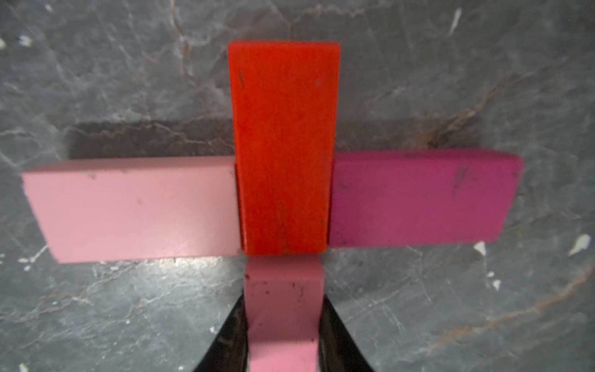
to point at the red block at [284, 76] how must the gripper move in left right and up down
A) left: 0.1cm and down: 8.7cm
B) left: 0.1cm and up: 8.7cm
B)

